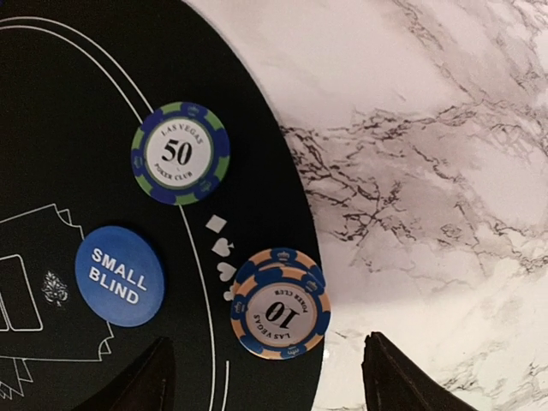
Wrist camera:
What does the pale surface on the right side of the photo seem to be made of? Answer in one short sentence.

It seems to be made of marble or a marble-patterned material.

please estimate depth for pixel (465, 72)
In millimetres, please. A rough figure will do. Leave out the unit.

127

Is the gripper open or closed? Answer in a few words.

It is open.

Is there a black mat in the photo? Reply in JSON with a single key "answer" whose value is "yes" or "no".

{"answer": "yes"}

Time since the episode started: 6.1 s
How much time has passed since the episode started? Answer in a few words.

6.1 seconds

